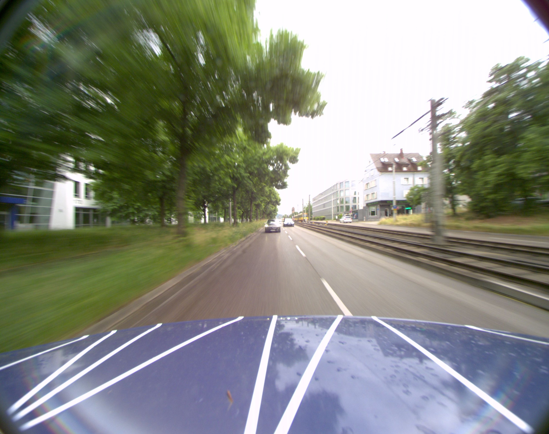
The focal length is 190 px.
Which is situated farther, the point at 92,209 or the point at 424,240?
the point at 92,209

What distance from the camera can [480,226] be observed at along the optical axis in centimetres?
1772

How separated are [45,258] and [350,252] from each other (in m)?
11.9

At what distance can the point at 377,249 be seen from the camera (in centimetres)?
948

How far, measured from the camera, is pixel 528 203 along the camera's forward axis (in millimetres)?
16664

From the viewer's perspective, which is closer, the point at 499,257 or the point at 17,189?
the point at 499,257

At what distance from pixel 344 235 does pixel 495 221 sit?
591 inches

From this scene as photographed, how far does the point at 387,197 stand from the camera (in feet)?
150

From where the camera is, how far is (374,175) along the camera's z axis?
48522mm

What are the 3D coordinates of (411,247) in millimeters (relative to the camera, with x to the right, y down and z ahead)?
(6663, 1394, 9428)

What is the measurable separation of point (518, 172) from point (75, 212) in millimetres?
46939

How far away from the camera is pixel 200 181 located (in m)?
16.5

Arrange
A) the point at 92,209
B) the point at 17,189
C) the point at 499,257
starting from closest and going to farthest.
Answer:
the point at 499,257, the point at 17,189, the point at 92,209

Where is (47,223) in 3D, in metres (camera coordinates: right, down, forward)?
(-28.48, 0.57, 24.06)

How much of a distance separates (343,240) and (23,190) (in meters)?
18.3

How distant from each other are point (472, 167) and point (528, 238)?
12255 mm

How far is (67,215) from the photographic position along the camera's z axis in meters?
24.1

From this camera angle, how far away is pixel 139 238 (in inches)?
446

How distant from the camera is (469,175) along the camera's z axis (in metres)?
25.0

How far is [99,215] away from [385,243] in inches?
1443

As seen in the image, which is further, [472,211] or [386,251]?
[472,211]

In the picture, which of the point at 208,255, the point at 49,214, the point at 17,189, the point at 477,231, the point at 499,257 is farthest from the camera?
the point at 49,214

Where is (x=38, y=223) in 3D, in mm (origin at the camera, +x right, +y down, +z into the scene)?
(-29598, 599, 24107)
